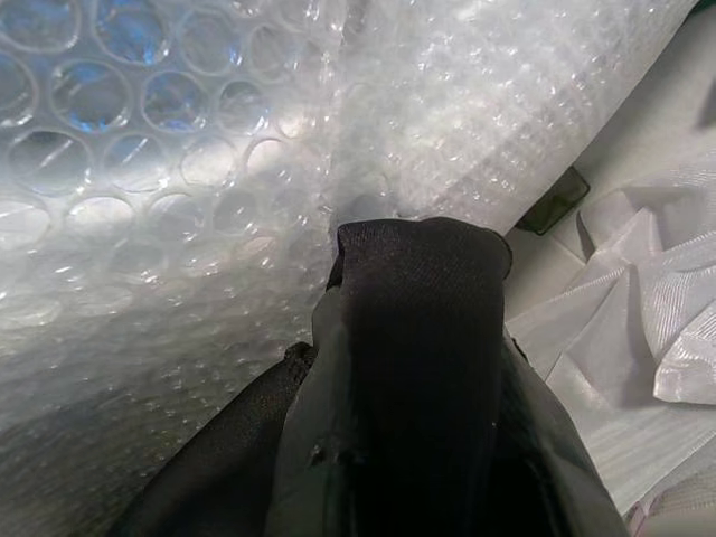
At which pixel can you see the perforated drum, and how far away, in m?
This photo doesn't show any perforated drum.
So how far is pixel <52, 360> from pixel <205, 229>?
around 0.048 m
Work out how far the bubble wrap at pixel <168, 168> is from the camera's viewpoint.
around 0.078 m
